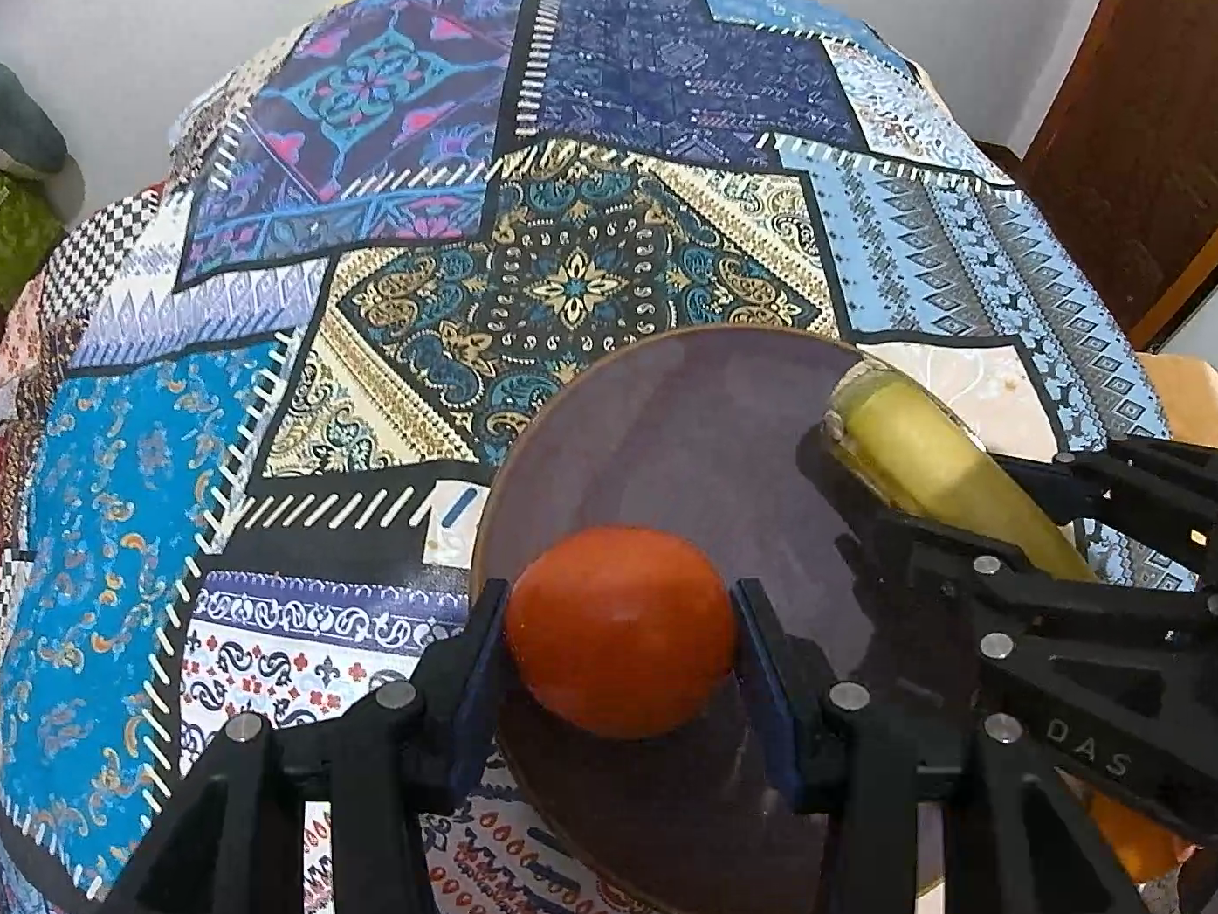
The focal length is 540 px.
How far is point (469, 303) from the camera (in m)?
0.200
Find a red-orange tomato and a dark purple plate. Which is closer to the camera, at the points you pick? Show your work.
Red-orange tomato: at (622, 627), depth ≈ 9.7 cm
Dark purple plate: at (679, 434), depth ≈ 16.8 cm
Depths: 9.7 < 16.8
Closer: red-orange tomato
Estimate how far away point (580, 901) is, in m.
0.104
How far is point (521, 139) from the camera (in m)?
0.233
